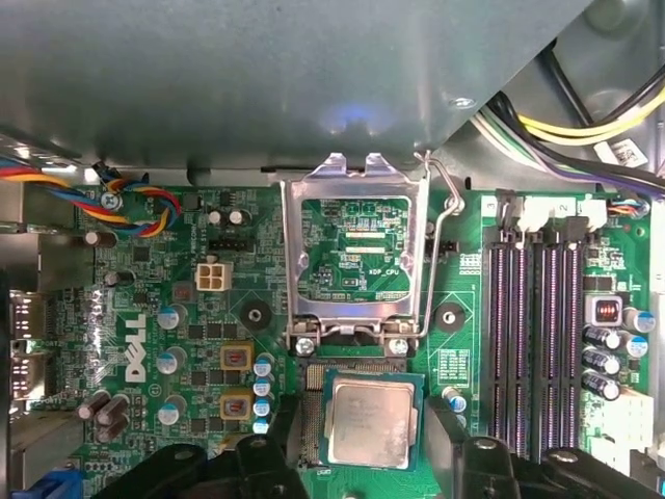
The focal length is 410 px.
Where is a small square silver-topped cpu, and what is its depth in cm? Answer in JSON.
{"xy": [372, 416], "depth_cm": 15.2}
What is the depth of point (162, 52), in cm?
6.9
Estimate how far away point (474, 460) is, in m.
0.102
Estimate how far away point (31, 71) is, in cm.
7.7
